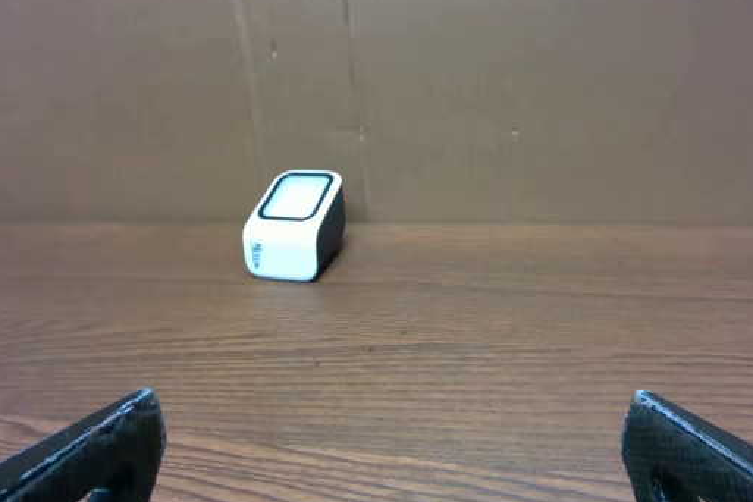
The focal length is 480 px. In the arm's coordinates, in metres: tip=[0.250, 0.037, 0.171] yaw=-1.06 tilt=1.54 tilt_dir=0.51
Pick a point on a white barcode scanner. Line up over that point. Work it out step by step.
White barcode scanner: pixel (295, 226)
Where the gripper would land: below the picture
Error right in the picture ≈ -0.113 m
Error up in the picture ≈ 0.392 m
Picture right, in the arm's axes = (cos(yaw), sin(yaw)) = (cos(-1.06), sin(-1.06)) = (0.489, -0.872)
Picture up, in the arm's axes = (-sin(yaw), cos(yaw)) = (0.872, 0.489)
Move = error right × picture right + error up × picture up = -0.113 × (0.489, -0.872) + 0.392 × (0.872, 0.489) = (0.287, 0.290) m
New position = tip + move = (0.250, 0.037) + (0.287, 0.290) = (0.537, 0.327) m
Distance to move = √(0.287² + 0.290²) = 0.408 m
Already lined up (within 0.02 m)? 0.408 ≥ 0.02, so no
